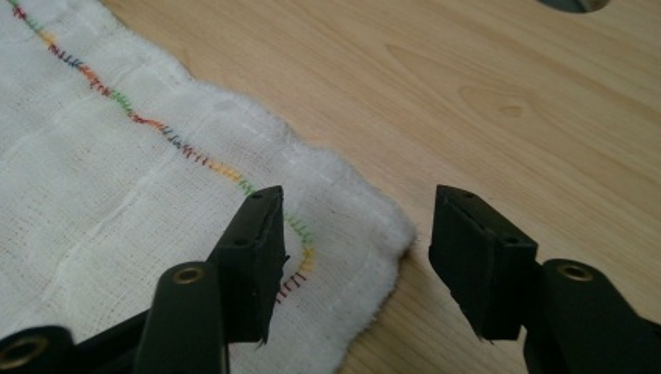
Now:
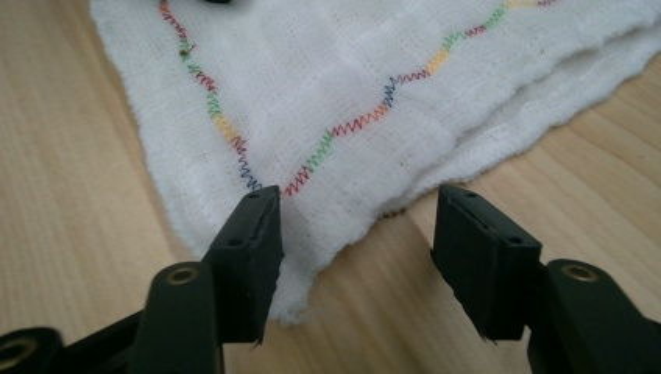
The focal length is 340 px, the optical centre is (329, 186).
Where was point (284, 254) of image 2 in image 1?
moved
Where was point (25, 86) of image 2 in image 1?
out of view
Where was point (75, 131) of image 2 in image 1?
out of view
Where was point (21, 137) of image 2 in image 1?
out of view
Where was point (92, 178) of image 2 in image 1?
out of view
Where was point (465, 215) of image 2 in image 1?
on the gripper
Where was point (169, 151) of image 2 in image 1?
out of view
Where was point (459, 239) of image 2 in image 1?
on the gripper
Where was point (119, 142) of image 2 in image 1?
out of view
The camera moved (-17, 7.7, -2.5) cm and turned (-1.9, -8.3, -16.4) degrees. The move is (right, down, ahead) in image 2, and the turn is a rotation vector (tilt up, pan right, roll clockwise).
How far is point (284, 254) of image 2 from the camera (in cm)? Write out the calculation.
Match in image 1: it moved, so can't triangulate
Estimated depth ≈ 9.2 cm
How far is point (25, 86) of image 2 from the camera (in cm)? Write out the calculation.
Match in image 1: out of view, so can't triangulate
Estimated depth ≈ 13.5 cm
